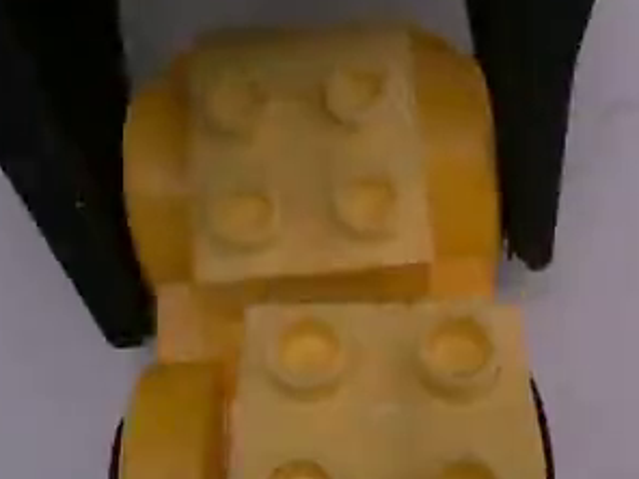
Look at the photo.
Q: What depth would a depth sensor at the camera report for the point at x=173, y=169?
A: 12 centimeters
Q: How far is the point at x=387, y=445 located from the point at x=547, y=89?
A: 6 centimeters
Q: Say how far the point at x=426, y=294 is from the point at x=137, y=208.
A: 4 centimeters
